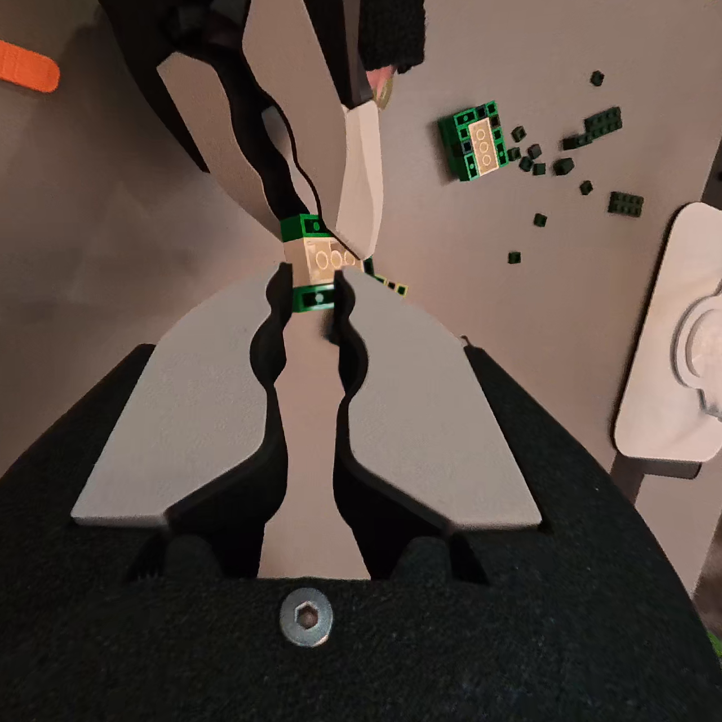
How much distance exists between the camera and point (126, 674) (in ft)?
0.155

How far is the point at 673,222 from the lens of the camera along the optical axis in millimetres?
395

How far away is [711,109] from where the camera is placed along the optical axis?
1.263 feet

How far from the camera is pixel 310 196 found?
0.824 feet

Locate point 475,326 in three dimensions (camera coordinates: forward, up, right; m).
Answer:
(0.335, 0.028, 0.079)

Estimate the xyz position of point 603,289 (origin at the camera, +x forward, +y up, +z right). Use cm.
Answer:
(38.4, 6.1, 19.1)

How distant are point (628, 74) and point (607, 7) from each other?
0.165 feet

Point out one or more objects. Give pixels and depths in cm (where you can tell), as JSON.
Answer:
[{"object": "tan brick", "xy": [324, 260]}, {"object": "white plate-shaped mount", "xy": [696, 331], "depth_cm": 43.2}]

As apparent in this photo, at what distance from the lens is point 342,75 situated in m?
0.116

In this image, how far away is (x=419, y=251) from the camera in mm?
297

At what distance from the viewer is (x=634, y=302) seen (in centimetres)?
40.5

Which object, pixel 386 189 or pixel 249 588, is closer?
pixel 249 588

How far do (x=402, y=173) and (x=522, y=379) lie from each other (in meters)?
0.185

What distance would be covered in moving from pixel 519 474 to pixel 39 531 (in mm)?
69

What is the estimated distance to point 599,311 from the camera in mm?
389

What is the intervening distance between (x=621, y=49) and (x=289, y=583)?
16.57 inches
